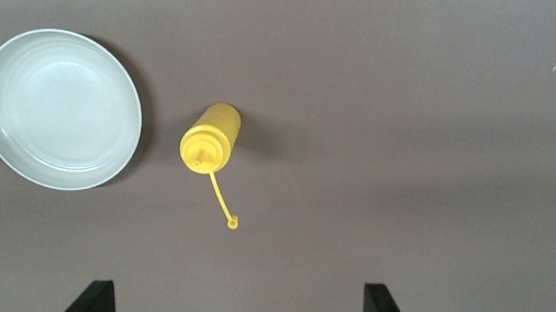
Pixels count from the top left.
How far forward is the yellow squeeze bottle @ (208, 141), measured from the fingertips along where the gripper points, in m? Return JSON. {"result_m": 0.232}
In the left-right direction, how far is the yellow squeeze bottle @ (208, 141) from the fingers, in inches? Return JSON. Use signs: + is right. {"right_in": -1.7}
